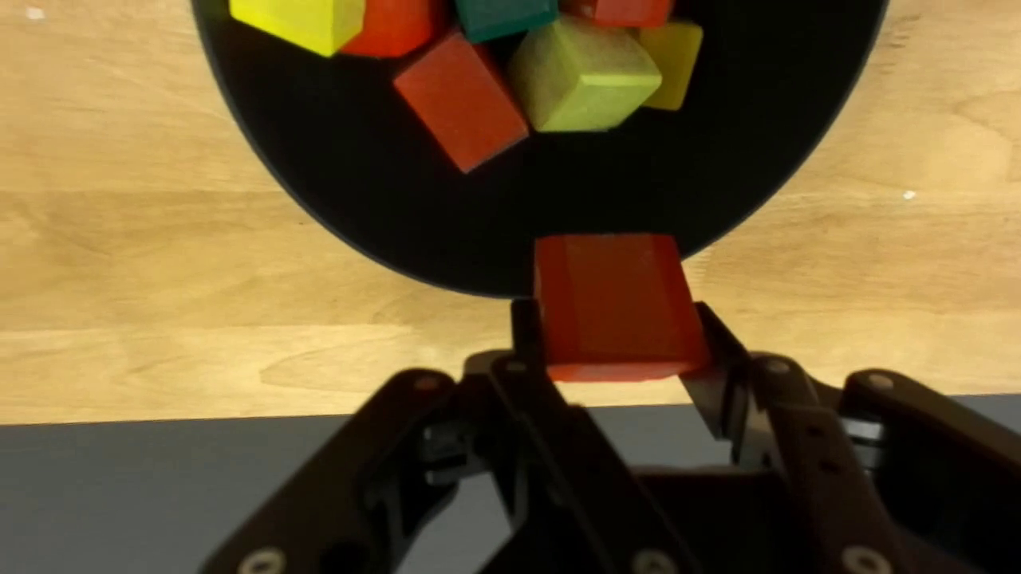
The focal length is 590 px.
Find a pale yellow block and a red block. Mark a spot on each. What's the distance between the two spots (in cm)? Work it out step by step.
Pale yellow block: pixel (586, 79), depth ≈ 16.7 cm
Red block: pixel (463, 104), depth ≈ 18.0 cm
Difference across the image ≈ 3.6 cm
Depth difference = 18.0 − 16.7 = 1.3 cm
Total distance = √(difference across the image² + depth difference²) = √(3.6² + 1.3²) = 3.8 cm
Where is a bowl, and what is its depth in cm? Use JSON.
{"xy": [336, 174], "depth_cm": 17.4}
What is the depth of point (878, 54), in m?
0.224
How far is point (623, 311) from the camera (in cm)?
15.3
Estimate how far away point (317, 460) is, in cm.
9.5
